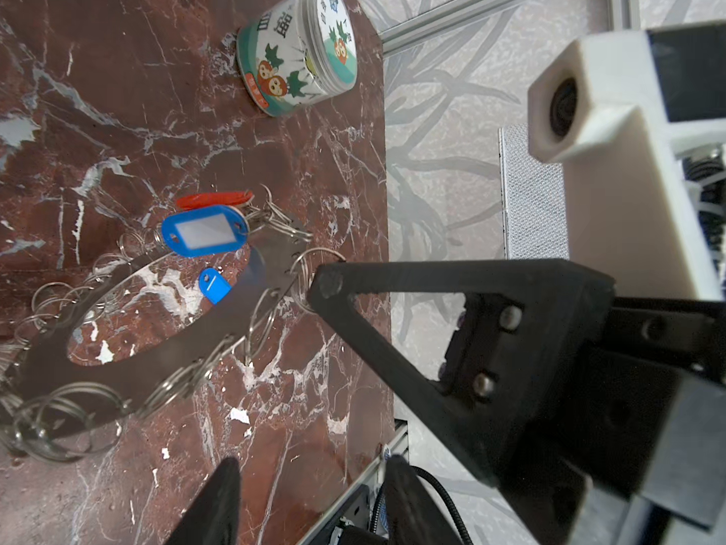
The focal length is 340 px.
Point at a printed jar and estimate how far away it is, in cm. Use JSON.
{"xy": [295, 48], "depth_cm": 29.0}
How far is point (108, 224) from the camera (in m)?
0.216
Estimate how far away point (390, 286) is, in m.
0.119
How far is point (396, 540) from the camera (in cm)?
8.2
